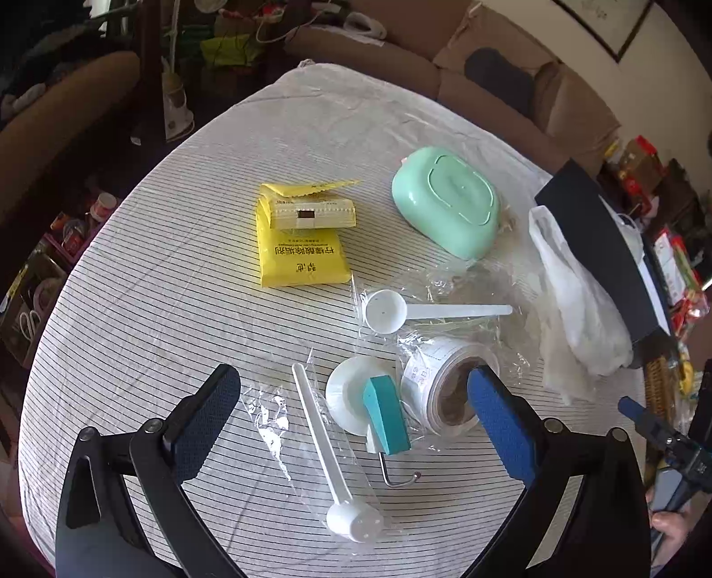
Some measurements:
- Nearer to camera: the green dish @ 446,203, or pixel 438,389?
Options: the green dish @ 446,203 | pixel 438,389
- pixel 438,389
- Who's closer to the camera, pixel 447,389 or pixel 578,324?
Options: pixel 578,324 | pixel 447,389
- pixel 447,389
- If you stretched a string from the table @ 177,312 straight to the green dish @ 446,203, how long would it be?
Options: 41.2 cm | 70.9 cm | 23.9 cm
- 23.9 cm
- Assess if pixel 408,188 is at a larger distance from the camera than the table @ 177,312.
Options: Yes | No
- Yes
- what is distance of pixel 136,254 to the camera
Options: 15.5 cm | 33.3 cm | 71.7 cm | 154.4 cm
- 15.5 cm
